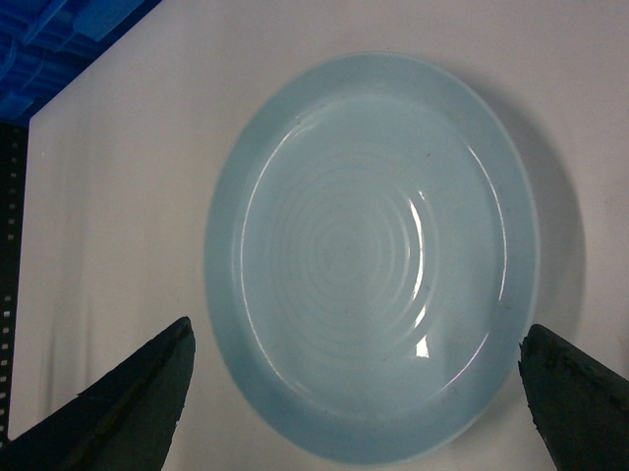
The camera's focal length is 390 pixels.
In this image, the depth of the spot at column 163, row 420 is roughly 0.084 meters.
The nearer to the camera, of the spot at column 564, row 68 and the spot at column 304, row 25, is the spot at column 564, row 68.
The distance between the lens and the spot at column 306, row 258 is 0.217 meters.
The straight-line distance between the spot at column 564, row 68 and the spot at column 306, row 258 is 0.142 meters.
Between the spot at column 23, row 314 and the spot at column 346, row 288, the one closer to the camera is the spot at column 346, row 288.
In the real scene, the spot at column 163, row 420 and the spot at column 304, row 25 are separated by 0.225 meters, point to point.
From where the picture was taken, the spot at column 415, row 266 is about 0.174 meters away.
